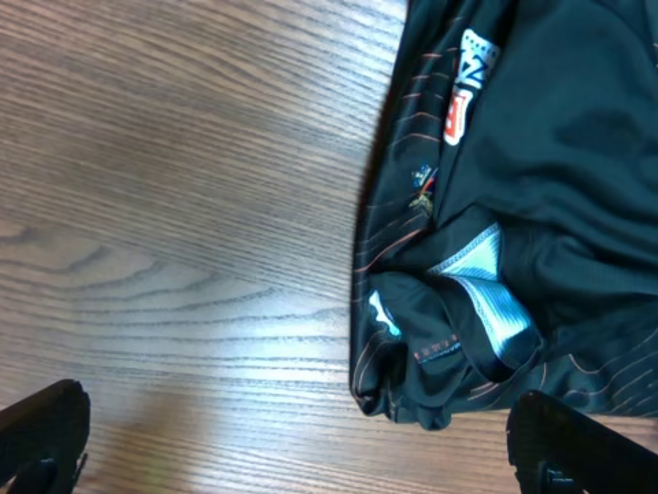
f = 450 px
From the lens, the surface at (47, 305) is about 23.9 centimetres away.
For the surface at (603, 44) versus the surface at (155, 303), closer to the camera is the surface at (603, 44).
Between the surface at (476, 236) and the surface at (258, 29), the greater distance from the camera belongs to the surface at (476, 236).
